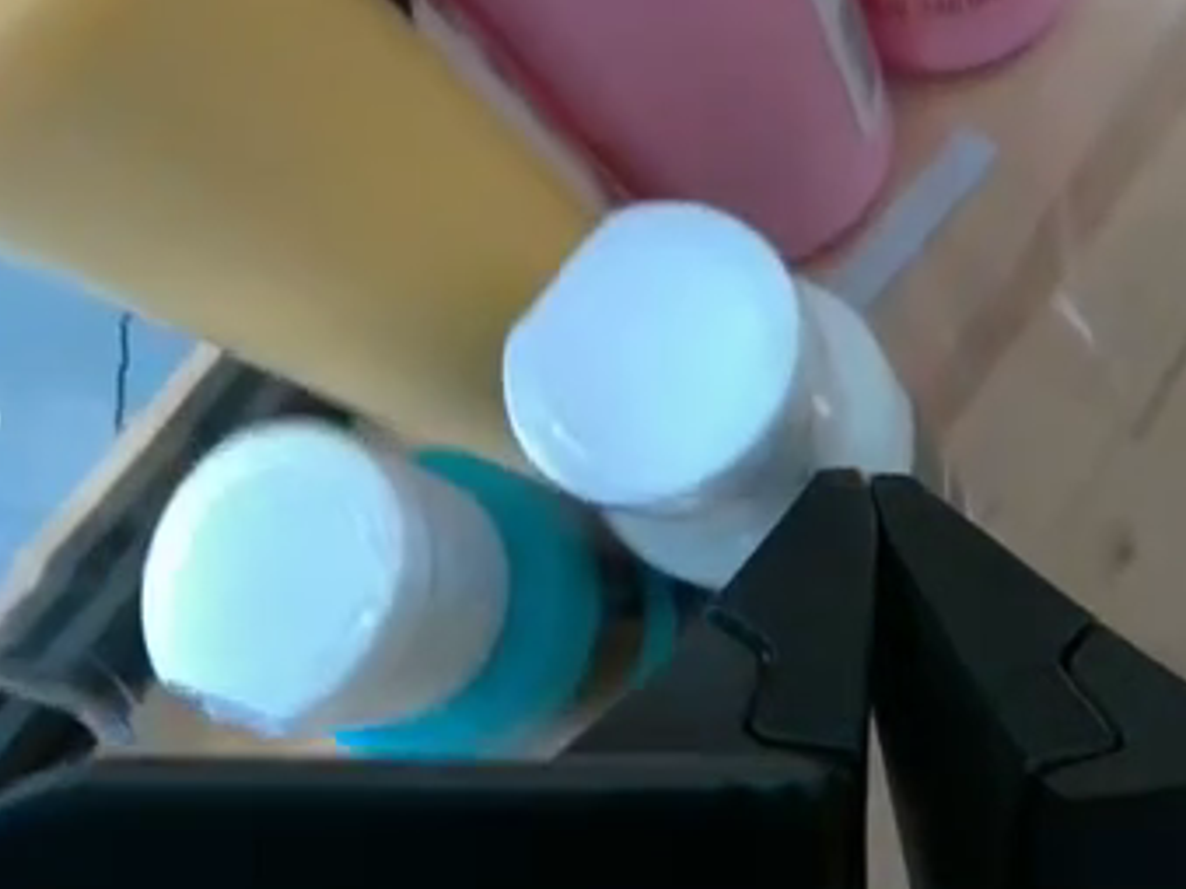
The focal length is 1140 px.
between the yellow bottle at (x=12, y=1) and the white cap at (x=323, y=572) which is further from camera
The white cap is more distant.
